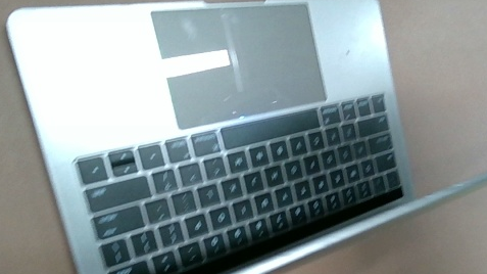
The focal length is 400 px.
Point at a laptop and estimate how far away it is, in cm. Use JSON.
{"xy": [221, 140], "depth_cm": 29.6}
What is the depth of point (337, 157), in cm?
35.1
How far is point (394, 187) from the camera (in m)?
0.386
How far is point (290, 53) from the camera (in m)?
0.327
